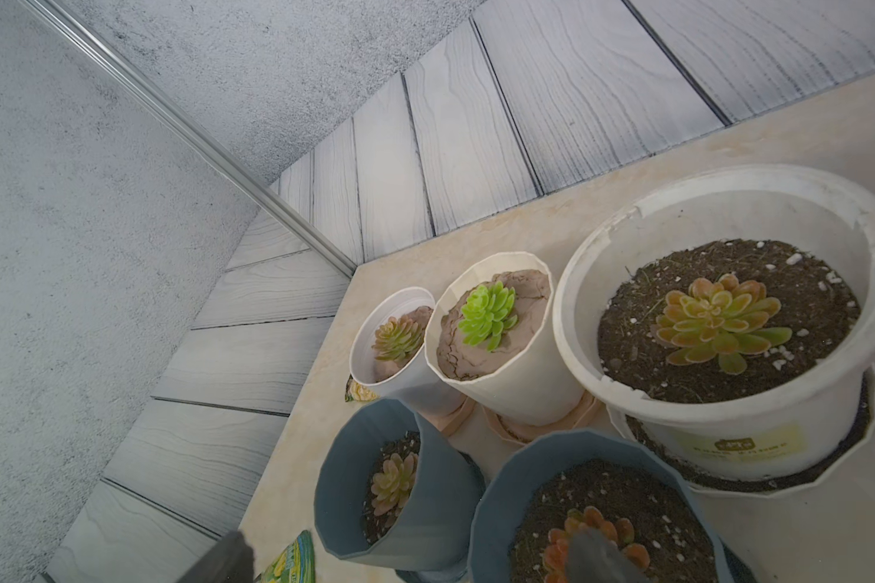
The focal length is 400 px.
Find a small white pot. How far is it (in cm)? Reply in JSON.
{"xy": [530, 390], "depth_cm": 32.9}
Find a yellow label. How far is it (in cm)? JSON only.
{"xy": [778, 442], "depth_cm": 22.2}
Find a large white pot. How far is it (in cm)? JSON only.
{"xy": [801, 206], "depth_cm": 22.9}
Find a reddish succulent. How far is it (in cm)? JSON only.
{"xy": [553, 570], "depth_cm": 23.9}
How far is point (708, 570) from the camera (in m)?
0.199
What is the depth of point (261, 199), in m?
0.793
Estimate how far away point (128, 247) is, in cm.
68.6
